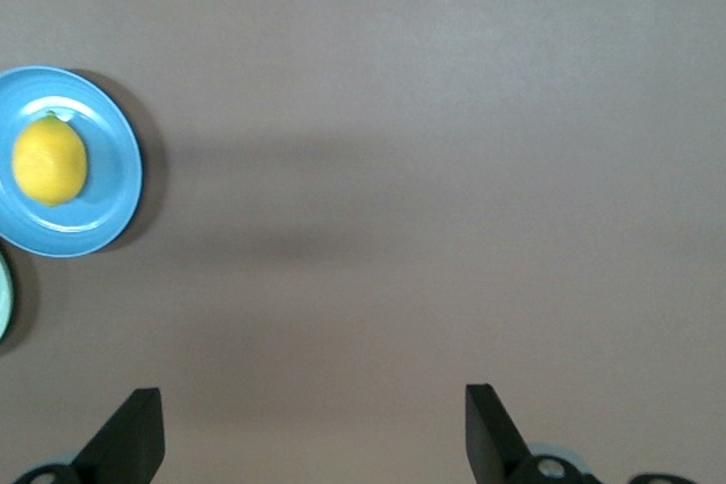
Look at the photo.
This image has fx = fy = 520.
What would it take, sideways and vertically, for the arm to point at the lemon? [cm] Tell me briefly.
About 27.1 cm left and 6.9 cm up.
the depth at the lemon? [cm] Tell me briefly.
Its depth is about 48.4 cm.
